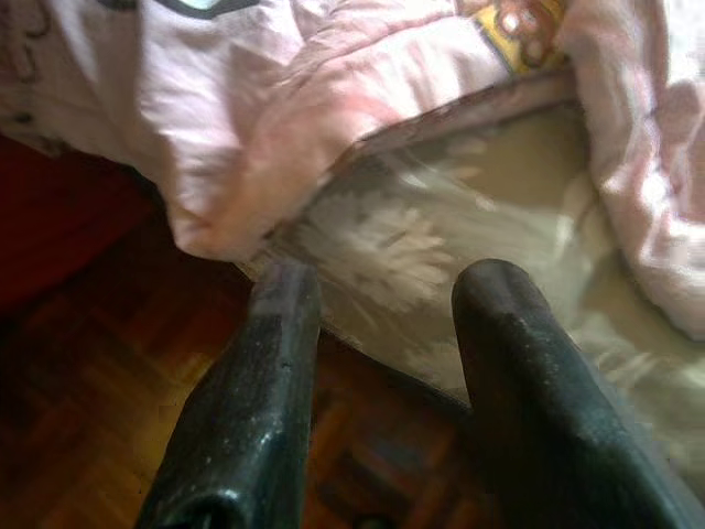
[request] From where this photo was taken, how far away is the spot at pixel [209, 183]? Give it in centimeters.
[reply] 26.4 cm.
[request] is the spot at pixel [248, 213] closer than 20 cm to the camera
Answer yes or no.
[reply] No.
[request] Range to the spot at pixel [290, 219]? Give it in centimeters.
[reply] 24.9 cm.
[request] What's the range from the camera to the spot at pixel [619, 206]? Give it in centimeters.
[reply] 24.7 cm.
[request] Find the distance between the spot at pixel [563, 238] and the camera. Give it in centimeters.
[reply] 24.6 cm.
